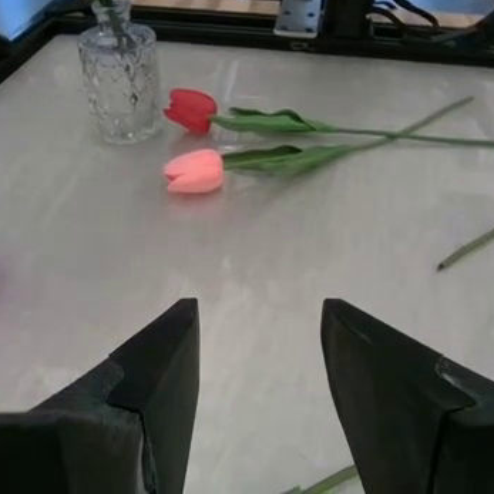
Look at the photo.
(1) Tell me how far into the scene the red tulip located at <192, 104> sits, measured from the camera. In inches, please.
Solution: around 15.4in
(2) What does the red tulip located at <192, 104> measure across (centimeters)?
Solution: around 3.5cm
